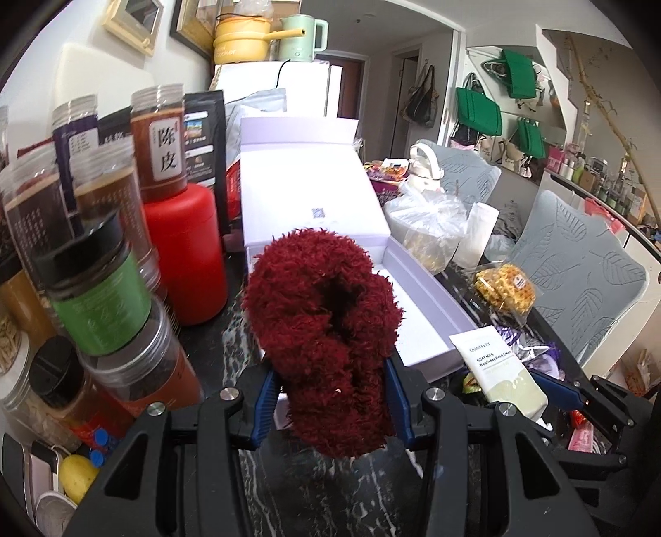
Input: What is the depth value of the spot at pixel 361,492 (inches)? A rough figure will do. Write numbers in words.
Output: Six inches
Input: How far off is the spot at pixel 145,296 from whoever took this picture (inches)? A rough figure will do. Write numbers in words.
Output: Six inches
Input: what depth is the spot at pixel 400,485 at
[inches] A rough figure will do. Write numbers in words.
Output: Six inches
